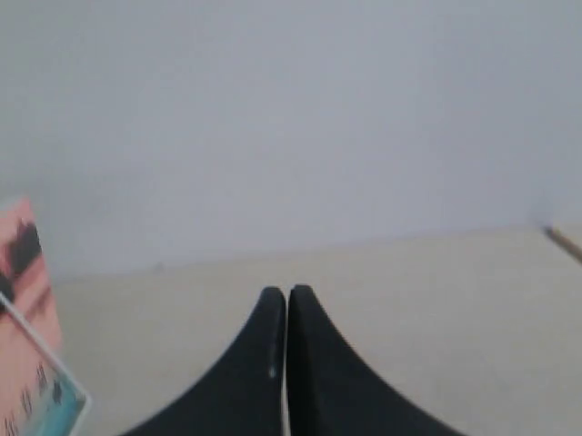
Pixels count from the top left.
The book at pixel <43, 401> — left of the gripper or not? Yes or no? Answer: yes
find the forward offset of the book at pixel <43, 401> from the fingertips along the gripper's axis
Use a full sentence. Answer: Counting only the direction the gripper points, the book at pixel <43, 401> is ahead of the jaw tips by 20.7 centimeters.
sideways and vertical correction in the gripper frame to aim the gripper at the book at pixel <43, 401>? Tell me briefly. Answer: You'd move 21.1 centimeters left and 23.0 centimeters down.
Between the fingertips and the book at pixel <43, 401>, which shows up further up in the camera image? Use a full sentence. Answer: The fingertips are further up in the camera image.
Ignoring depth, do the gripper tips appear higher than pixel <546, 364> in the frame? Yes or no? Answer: Yes.
